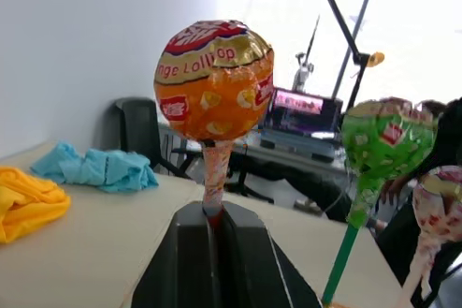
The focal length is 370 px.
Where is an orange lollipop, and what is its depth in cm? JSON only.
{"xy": [213, 80], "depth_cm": 9.1}
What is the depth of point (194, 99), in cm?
9.2
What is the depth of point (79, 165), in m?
0.766
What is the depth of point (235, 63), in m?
0.092
